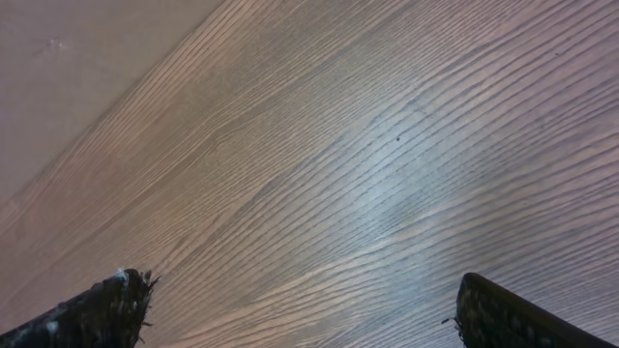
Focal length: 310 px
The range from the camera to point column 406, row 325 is 32.6 cm.
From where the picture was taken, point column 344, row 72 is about 36.3 cm away.
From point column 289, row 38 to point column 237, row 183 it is 19.6 cm.
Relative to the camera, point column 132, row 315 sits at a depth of 8.6 cm.
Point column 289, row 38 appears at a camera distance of 39.2 cm.
